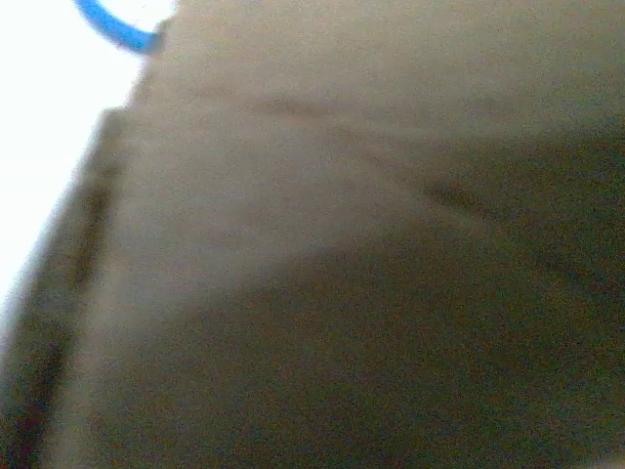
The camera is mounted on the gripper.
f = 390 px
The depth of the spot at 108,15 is 18.4 cm.
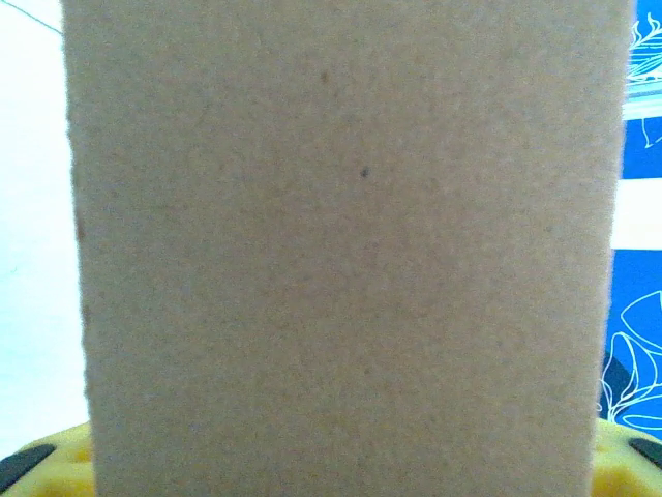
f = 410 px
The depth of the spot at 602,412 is 59.0 cm.
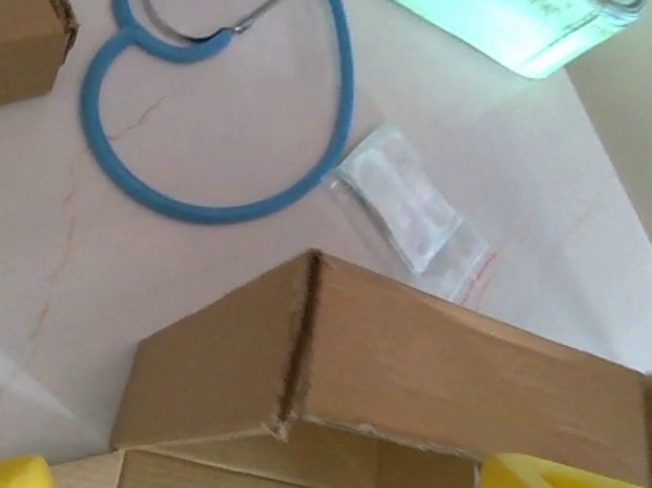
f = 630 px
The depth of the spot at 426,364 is 18.9 cm.
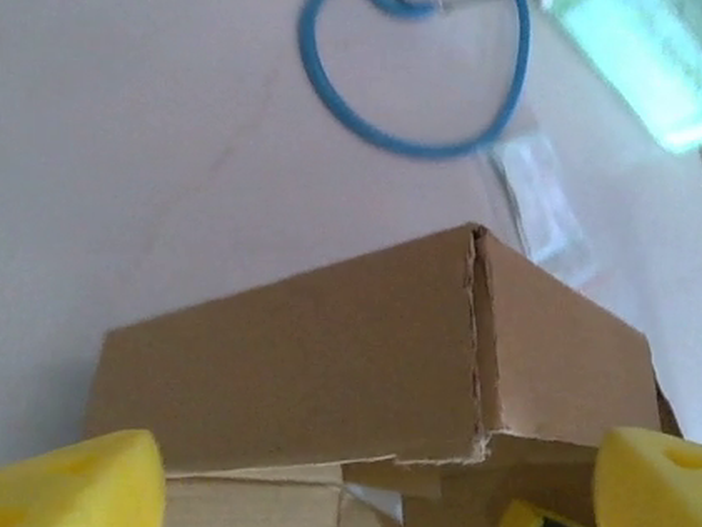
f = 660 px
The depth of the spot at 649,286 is 53.4 cm.
